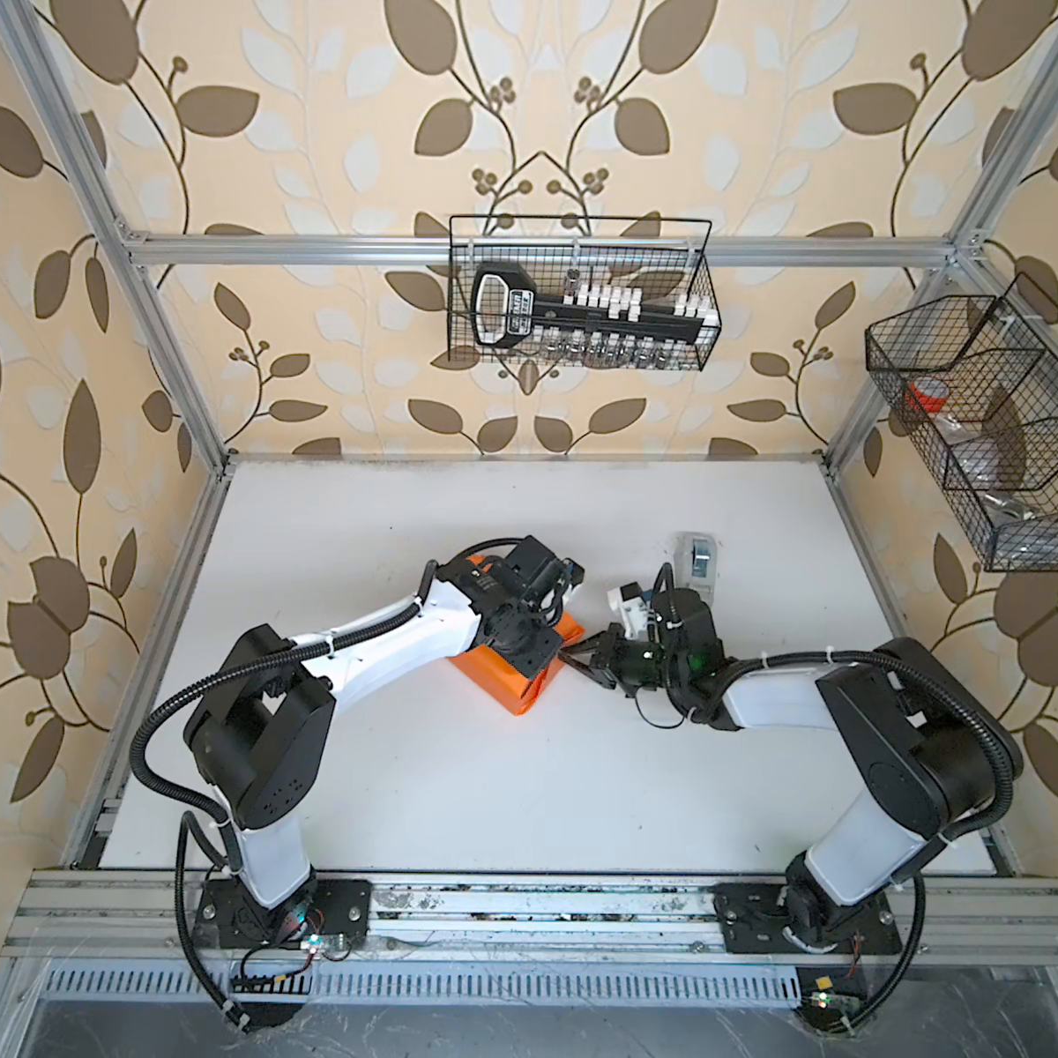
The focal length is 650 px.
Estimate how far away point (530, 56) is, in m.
0.766
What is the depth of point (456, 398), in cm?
115.5
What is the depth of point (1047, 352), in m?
0.754
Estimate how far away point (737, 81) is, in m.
0.785
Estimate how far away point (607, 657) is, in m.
0.816
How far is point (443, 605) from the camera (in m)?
0.599
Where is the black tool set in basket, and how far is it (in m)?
(505, 310), 0.861 m
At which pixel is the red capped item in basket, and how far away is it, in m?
(927, 390), 0.886 m
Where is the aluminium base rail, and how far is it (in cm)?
(81, 938), 74.2 cm
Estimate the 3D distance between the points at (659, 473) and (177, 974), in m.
1.021
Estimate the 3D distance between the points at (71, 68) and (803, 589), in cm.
123.3
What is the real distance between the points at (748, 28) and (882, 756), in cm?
78.7
